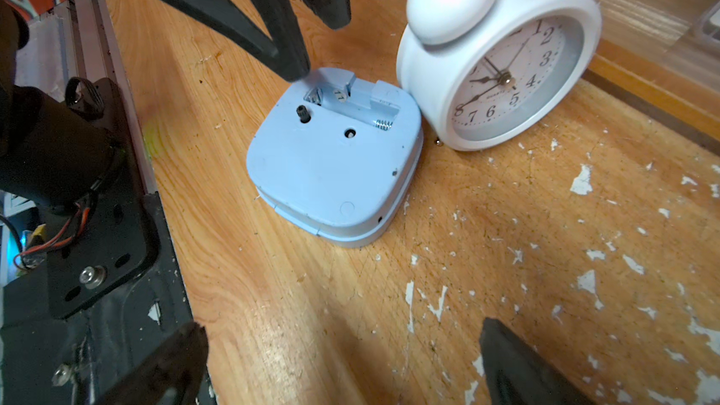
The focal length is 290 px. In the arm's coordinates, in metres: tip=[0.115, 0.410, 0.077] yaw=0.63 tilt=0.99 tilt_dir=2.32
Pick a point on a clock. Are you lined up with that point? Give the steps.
Clock: pixel (503, 30)
Where the gripper would land, going straight down: (364, 340)
Error right in the image ≈ 0.067 m
Error up in the image ≈ 0.096 m
Image right, in the arm's axes = (cos(yaw), sin(yaw)) = (cos(0.63), sin(0.63)) = (0.808, 0.589)
Image up, in the arm's axes = (-sin(yaw), cos(yaw)) = (-0.589, 0.808)
Move = error right × image right + error up × image up = 0.067 × (0.808, 0.589) + 0.096 × (-0.589, 0.808) = (-0.002, 0.117) m
Goal = tip + move = (0.115, 0.410) + (-0.002, 0.117) = (0.113, 0.527) m
Distance to move = √((-0.002)² + 0.117²) = 0.117 m
Lined up (within 0.02 m)? 0.117 ≥ 0.02, so no
